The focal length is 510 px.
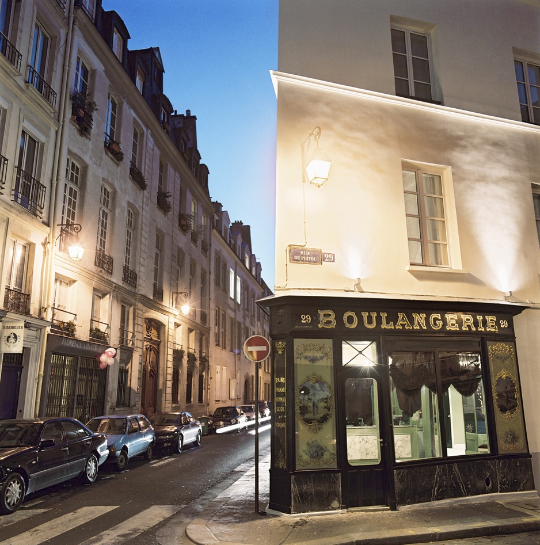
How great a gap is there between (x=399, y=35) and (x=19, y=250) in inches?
451

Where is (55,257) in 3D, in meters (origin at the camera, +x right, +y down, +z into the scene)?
(-6.67, -0.47, 15.77)

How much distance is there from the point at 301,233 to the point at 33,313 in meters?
9.35

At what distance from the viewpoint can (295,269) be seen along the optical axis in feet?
28.6

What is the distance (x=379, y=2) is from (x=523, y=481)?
9.96m

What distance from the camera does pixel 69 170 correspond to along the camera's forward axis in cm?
1745

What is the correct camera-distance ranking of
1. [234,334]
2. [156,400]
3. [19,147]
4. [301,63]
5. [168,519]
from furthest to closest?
[234,334], [156,400], [19,147], [301,63], [168,519]

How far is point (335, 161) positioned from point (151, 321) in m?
16.6

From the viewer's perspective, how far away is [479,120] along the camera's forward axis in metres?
10.9

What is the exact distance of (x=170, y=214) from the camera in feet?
87.6

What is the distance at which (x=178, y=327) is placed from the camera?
27156 millimetres

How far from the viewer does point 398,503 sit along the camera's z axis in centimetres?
825

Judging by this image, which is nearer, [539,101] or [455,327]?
[455,327]

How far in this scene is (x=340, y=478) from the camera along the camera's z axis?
26.3 feet

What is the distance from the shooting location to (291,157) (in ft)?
30.5

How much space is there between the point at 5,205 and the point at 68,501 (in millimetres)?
8041

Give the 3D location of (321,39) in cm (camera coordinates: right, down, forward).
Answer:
(104, -470, 1024)

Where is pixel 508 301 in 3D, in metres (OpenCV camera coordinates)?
(4.67, 0.56, 9.93)

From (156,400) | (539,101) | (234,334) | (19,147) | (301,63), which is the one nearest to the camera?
(301,63)

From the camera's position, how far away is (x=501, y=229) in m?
10.5

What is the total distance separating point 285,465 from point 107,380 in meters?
12.5

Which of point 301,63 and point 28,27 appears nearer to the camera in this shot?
point 301,63

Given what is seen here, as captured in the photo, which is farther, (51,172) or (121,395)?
(121,395)
